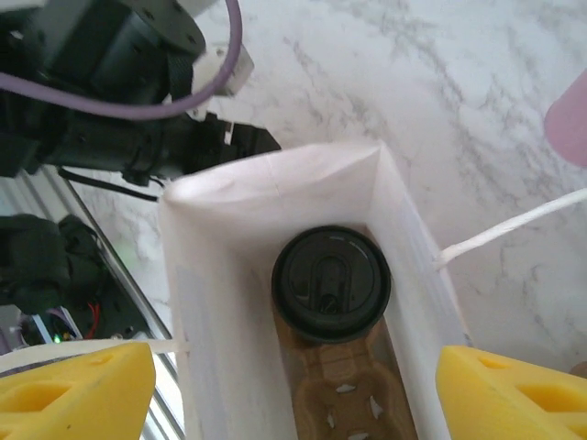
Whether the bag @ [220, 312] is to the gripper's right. No.
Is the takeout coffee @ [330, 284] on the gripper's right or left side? Right.
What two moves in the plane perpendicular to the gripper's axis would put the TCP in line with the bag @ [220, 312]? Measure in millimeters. Left by 45 millimeters and down by 70 millimeters.
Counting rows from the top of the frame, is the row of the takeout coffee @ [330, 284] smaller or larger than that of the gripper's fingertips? Smaller.
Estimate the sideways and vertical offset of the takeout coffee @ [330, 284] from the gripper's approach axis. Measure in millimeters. Right by 24 millimeters and down by 78 millimeters.
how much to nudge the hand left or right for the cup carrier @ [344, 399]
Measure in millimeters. Right by 51 millimeters.
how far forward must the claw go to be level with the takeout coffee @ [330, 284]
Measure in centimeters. About 14.3 centimeters.
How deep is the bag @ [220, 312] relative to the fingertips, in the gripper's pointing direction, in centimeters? About 10.2 centimeters.
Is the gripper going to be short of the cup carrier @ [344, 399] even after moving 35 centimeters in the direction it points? No.
